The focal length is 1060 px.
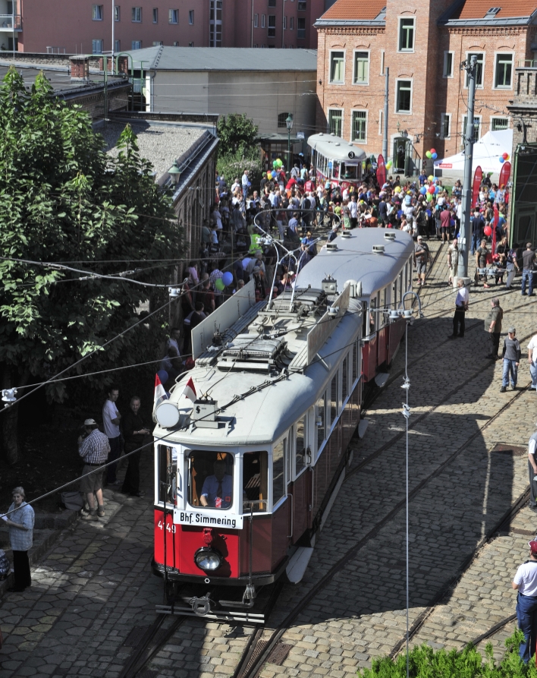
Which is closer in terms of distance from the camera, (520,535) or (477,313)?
(520,535)

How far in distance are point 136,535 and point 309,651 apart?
12.8 feet

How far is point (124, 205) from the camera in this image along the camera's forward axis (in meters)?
16.1

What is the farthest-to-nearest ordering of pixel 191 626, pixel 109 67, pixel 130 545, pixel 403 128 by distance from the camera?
1. pixel 403 128
2. pixel 109 67
3. pixel 130 545
4. pixel 191 626

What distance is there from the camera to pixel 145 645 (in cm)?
1194

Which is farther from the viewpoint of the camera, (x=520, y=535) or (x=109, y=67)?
(x=109, y=67)

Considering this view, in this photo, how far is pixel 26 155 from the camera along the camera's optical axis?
15.6 meters

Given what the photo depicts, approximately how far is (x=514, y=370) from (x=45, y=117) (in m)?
11.0

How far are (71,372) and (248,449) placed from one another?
199 inches

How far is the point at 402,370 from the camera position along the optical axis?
23.8 m

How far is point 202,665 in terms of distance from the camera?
11.6m

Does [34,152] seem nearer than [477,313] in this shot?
Yes

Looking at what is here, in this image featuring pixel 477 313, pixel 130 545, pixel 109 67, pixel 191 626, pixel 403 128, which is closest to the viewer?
pixel 191 626

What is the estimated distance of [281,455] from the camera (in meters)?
12.5

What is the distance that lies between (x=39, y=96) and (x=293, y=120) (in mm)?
48670

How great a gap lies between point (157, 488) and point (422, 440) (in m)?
7.79

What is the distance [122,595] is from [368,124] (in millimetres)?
51738

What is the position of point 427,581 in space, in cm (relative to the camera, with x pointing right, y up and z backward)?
(206, -315, -1377)

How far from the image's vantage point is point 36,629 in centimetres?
1232

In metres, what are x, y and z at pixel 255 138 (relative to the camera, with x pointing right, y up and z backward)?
(-0.71, 10.70, -56.59)

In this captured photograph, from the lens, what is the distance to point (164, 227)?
17.0m

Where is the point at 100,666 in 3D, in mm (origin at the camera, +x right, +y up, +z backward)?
(-1825, -3551, -11508)

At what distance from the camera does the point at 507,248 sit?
33312 mm
